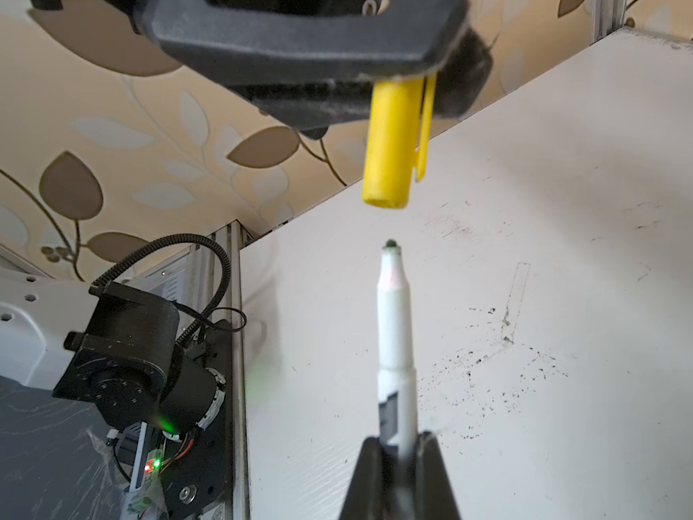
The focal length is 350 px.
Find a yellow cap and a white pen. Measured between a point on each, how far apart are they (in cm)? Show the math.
Yellow cap: pixel (397, 125), depth ≈ 7.8 cm
White pen: pixel (397, 371), depth ≈ 8.6 cm
Difference in the image plane ≈ 5.3 cm
Depth difference = 8.6 - 7.8 = 0.8 cm
Straight-line distance = sqrt(difference in the image plane^2 + depth difference^2) = sqrt(5.3^2 + 0.8^2) = 5.4 cm
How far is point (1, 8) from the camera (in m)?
0.386
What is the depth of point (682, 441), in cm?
23.5
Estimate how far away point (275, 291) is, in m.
0.470
